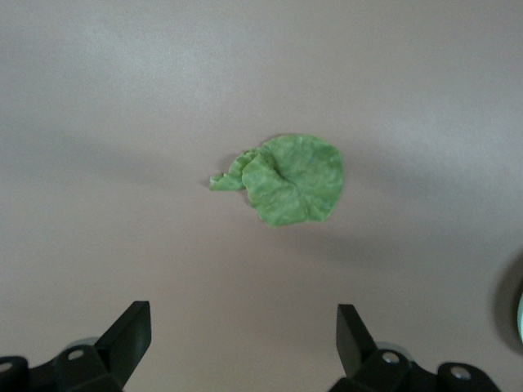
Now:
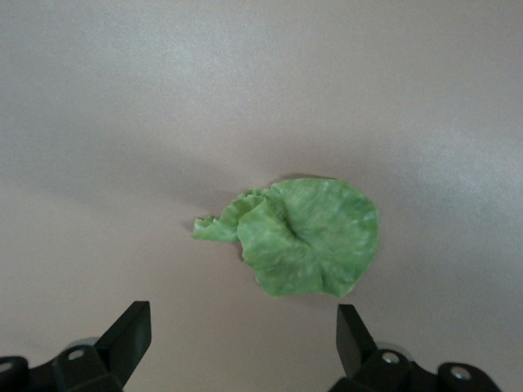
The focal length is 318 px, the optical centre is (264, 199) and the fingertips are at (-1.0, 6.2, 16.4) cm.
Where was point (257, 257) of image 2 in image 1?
[259, 198]
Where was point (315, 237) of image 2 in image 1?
[298, 178]
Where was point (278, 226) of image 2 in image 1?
[270, 172]
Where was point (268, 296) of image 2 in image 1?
[269, 227]
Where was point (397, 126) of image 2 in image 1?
[346, 92]
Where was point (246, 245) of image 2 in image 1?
[250, 189]
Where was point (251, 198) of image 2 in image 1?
[249, 154]
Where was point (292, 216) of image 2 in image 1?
[280, 165]
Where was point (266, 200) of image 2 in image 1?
[260, 154]
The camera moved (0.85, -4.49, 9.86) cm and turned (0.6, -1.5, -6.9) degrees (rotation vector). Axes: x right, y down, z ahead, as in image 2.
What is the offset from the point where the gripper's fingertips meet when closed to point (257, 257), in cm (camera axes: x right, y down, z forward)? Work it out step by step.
Same point in image 1: (259, 198)
Lens distortion: small
With the camera's turn undone = (259, 198) rotated by (-0.6, 1.5, 6.9) degrees = (267, 201)
Disparity in y = 201 − 257 = -56 px
Pixels from centre = 201 − 199 = 2 px
Depth = (focal length × move down − pixels from centre × move ahead) ÷ disparity = (318 × (-4.49) − 2 × 9.86) ÷ (-56) = (-1427.82 − 19.72) ÷ (-56) = -1447.54 ÷ (-56) = 25.8 cm
Right of the camera = (x − centre x) × depth ÷ focal length = (257 − 264) × 25.8 ÷ 318 = -0.6 cm
Down from the camera = (y − centre y) × depth ÷ focal length = (257 − 199) × 25.8 ÷ 318 = 4.7 cm
Offset = (right, down, depth) − fingertips = (-0.6, 4.7, 25.8) − (-1.0, 6.2, 16.4) = (0.4, -1.5, 9.4) cm
If I closed now, would that point be between the fingertips? no
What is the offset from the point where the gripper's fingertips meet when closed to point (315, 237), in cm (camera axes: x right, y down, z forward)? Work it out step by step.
Same point in image 1: (298, 178)
Lens distortion: small
With the camera's turn undone = (298, 178) rotated by (-0.6, 1.5, 6.9) degrees = (308, 186)
Disparity in y = 186 − 237 = -51 px
Pixels from centre = 186 − 199 = -13 px
Depth = (focal length × move down − pixels from centre × move ahead) ÷ disparity = (318 × (-4.49) − (-13) × 9.86) ÷ (-51) = (-1427.82 − (-128.18)) ÷ (-51) = -1299.64 ÷ (-51) = 25.5 cm
Right of the camera = (x − centre x) × depth ÷ focal length = (315 − 264) × 25.5 ÷ 318 = 4.1 cm
Down from the camera = (y − centre y) × depth ÷ focal length = (237 − 199) × 25.5 ÷ 318 = 3.0 cm
Offset = (right, down, depth) − fingertips = (4.1, 3.0, 25.5) − (-1.0, 6.2, 16.4) = (5.1, -3.2, 9.1) cm
If I closed now, would that point be between the fingertips? no
